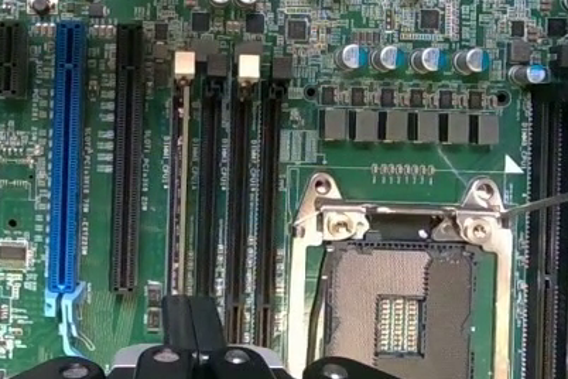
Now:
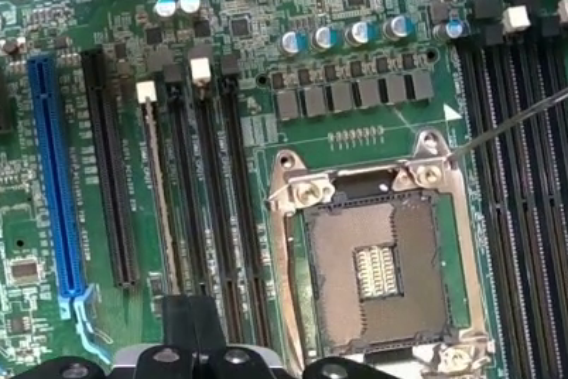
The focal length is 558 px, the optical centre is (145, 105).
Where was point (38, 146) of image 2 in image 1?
[52, 120]
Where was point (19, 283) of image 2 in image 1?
[3, 266]
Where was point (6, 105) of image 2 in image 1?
[24, 69]
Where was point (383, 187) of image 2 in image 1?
[423, 233]
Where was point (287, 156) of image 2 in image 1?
[323, 180]
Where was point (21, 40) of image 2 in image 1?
[54, 0]
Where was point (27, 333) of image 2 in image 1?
[3, 322]
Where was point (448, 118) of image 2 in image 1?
[508, 170]
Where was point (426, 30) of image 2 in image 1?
[501, 69]
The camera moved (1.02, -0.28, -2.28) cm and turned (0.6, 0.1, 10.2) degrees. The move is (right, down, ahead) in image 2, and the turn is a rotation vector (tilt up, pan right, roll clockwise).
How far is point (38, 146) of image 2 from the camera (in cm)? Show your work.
Match in image 1: (52, 120)
Lens distortion: small
Without the rotation = (52, 120) rotated by (-0.6, -0.1, -10.2) degrees = (56, 142)
Parallax in x = 56 - 38 = 18 px
Pixels from centre = 56 - 145 = -89 px
Depth = (focal length * move right - pixels from centre * move ahead) / parallax = (558 * 1.02 - (-89) * (-2.28)) / 18 = (569.16 - 202.92) / 18 = 366.24 / 18 = 20.3 cm
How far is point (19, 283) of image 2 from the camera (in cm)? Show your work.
Match in image 1: (3, 266)
Lens distortion: small
Without the rotation = (3, 266) rotated by (-0.6, -0.1, -10.2) degrees = (33, 295)
Parallax in x = 33 - 19 = 14 px
Pixels from centre = 33 - 145 = -112 px
Depth = (focal length * move right - pixels from centre * move ahead) / parallax = (558 * 1.02 - (-112) * (-2.28)) / 14 = (569.16 - 255.36) / 14 = 313.8 / 14 = 22.4 cm
